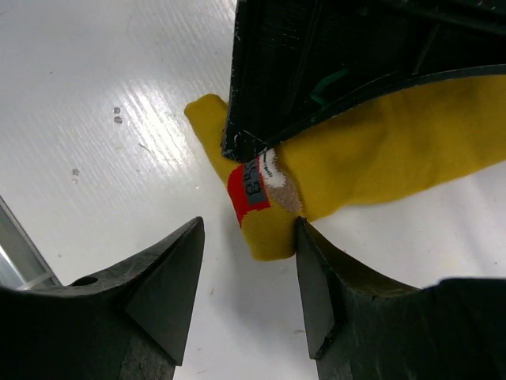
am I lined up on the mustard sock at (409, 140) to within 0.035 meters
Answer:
no
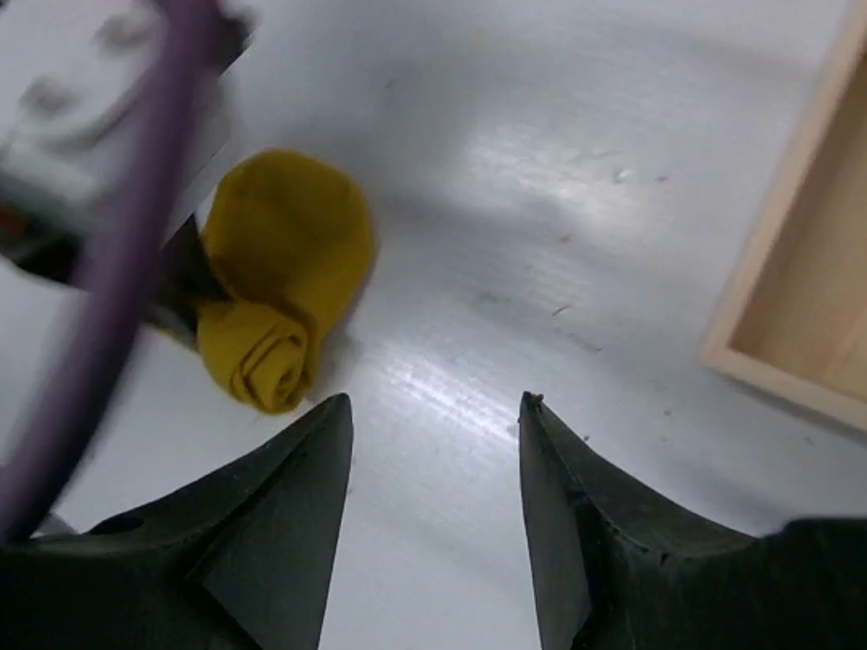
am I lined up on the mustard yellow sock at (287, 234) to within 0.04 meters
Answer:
no
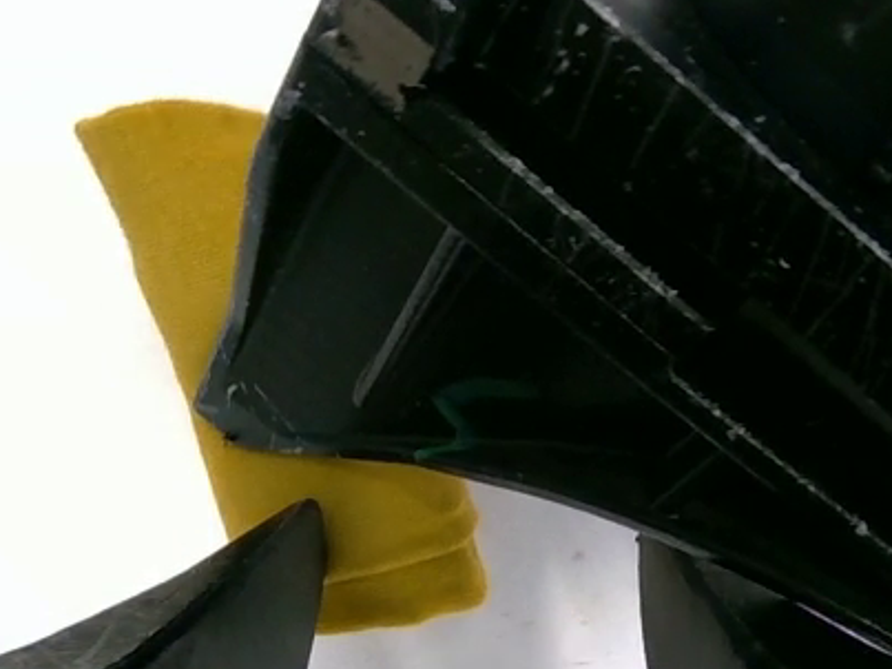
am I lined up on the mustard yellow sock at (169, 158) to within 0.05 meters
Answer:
no
